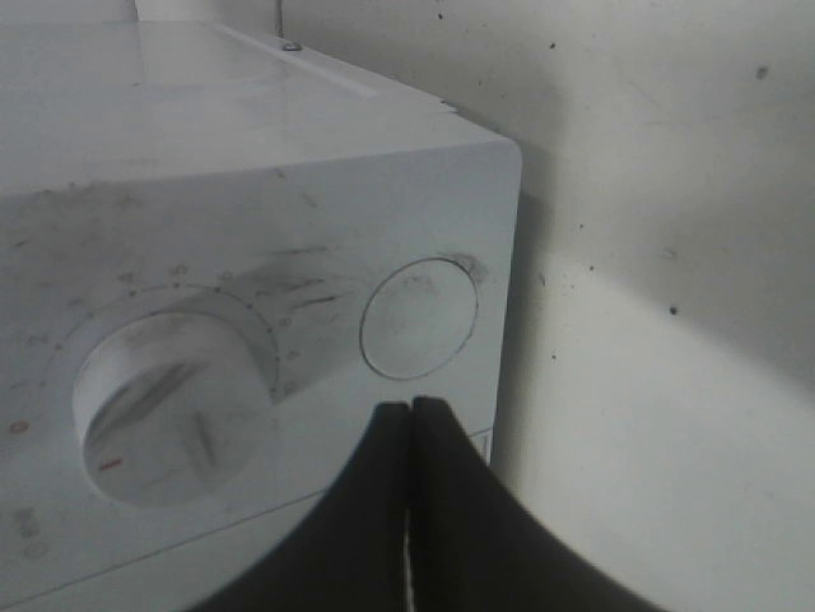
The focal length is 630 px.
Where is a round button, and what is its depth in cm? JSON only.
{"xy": [420, 313], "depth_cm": 16.6}
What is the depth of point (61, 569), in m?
0.146
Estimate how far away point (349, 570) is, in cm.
6.6
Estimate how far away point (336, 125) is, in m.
0.161
